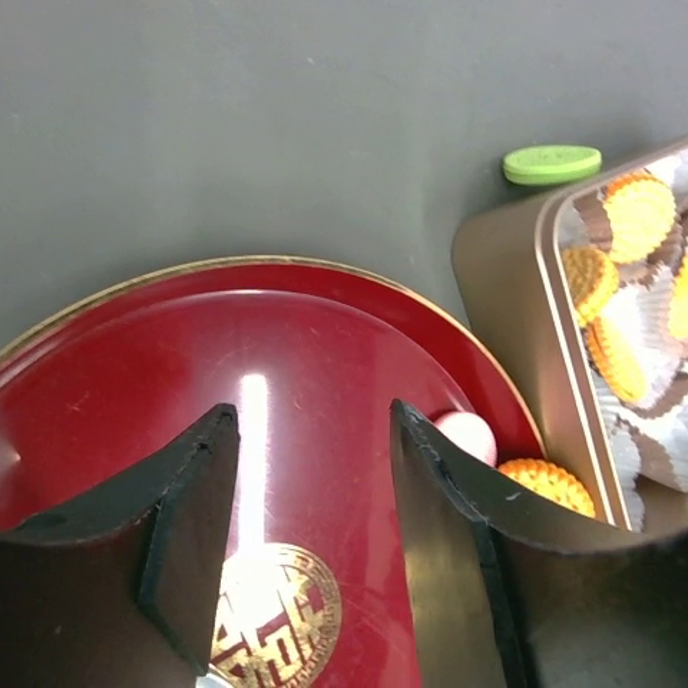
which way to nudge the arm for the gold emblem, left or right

left

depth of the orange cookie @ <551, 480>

around 25.5 cm

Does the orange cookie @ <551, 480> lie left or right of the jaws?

right

